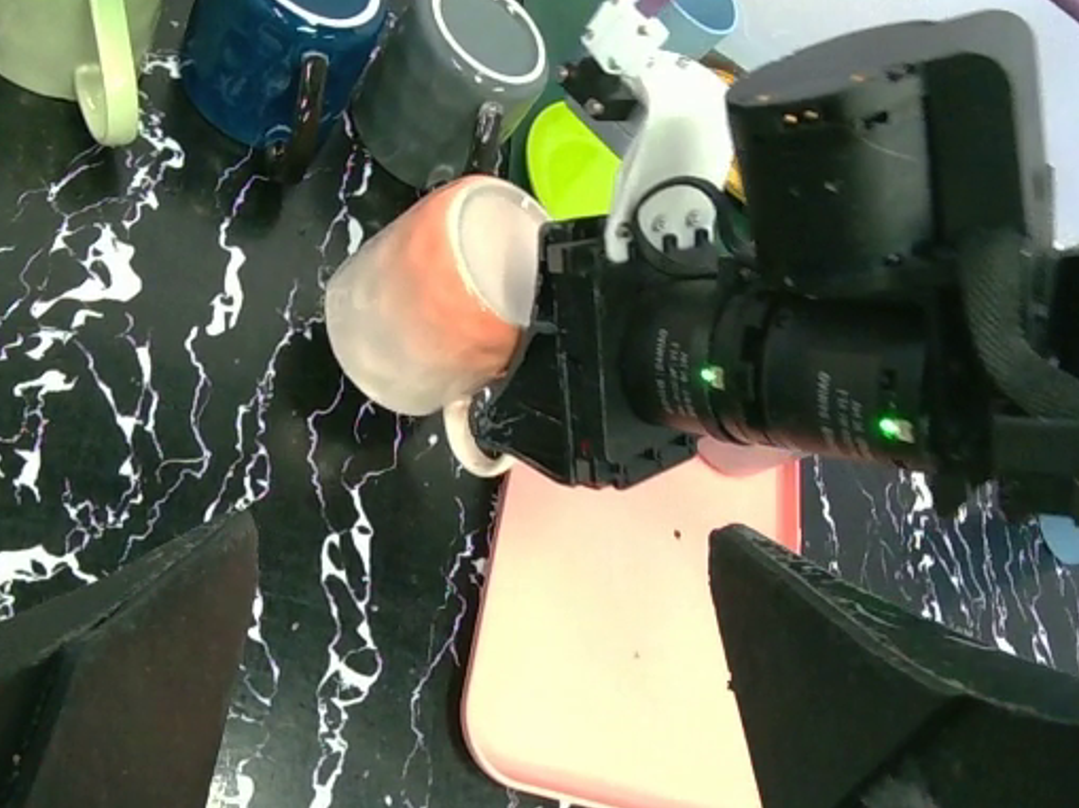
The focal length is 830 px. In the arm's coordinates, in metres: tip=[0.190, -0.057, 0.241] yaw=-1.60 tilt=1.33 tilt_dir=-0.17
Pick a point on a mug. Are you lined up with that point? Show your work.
Mug: pixel (435, 310)
Spot straight below the gripper: (198, 686)
Gap right in the image ≈ 0.050 m
Gap up in the image ≈ 0.139 m
Image right, in the arm's axes = (cos(yaw), sin(yaw)) = (cos(-1.60), sin(-1.60)) = (-0.029, -1.000)
Image up, in the arm's axes = (-sin(yaw), cos(yaw)) = (1.000, -0.029)
Move = gap right · image right + gap up · image up = 0.050 · (-0.029, -1.000) + 0.139 · (1.000, -0.029) = (0.138, -0.054) m
New position = tip + move = (0.190, -0.057) + (0.138, -0.054) = (0.328, -0.111) m
Length of the move = √(0.138² + (-0.054)²) = 0.148 m
Lined up (within 0.02 m)? 0.148 ≥ 0.02, so no
